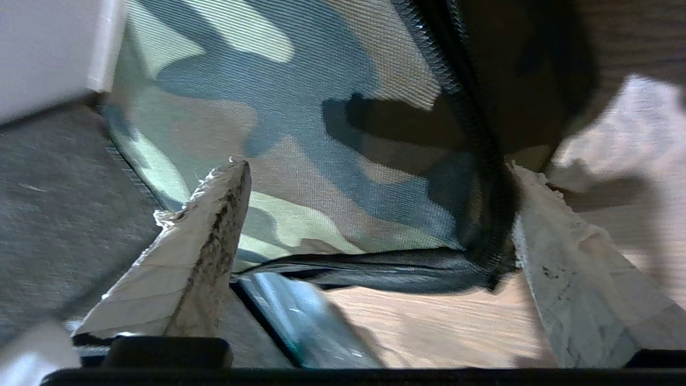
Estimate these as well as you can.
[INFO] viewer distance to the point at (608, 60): 21.2 centimeters
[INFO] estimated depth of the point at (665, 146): 21.8 centimeters
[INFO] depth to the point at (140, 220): 56.3 centimeters
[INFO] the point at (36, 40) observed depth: 38.2 centimeters
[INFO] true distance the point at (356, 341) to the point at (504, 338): 33.8 centimeters
